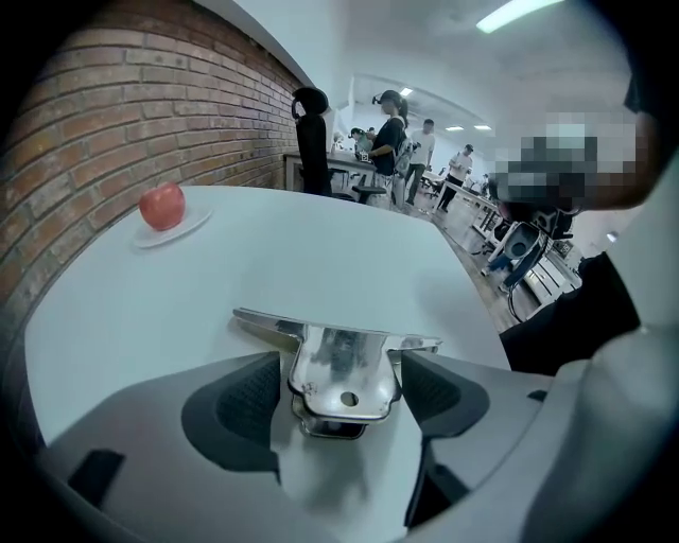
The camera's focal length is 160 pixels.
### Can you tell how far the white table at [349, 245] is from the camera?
9.2 inches.

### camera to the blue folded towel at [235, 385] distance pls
This photo doesn't show any blue folded towel.

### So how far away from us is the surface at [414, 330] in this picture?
5.7 inches.

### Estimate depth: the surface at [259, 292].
5.9 inches.

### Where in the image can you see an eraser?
I can't find the eraser in this picture.

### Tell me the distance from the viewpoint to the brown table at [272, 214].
I can't see the brown table here.

